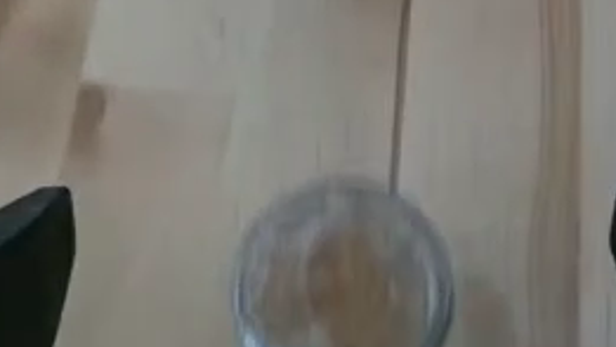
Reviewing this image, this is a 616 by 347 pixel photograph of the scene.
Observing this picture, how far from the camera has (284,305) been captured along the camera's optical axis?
0.425ft

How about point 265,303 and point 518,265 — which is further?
point 518,265

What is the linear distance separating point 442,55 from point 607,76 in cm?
4.1

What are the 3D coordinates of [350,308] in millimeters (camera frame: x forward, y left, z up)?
(127, -7, -21)

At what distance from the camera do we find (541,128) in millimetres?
191

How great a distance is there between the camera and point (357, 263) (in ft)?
0.422

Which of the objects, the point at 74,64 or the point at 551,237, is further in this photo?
the point at 74,64

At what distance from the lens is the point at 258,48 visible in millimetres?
202

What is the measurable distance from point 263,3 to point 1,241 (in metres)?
0.132

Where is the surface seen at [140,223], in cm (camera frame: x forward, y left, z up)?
(19.5, 4.3, -1.2)

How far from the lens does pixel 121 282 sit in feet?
0.628

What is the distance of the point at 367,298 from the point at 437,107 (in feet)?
0.263

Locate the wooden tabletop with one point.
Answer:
[225, 5]

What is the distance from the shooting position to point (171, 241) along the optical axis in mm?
193

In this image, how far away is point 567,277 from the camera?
183 millimetres

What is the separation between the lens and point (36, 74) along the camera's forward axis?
0.677ft

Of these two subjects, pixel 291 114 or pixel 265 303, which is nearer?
pixel 265 303

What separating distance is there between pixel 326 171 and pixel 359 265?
67 millimetres

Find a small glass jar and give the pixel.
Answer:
(341, 289)
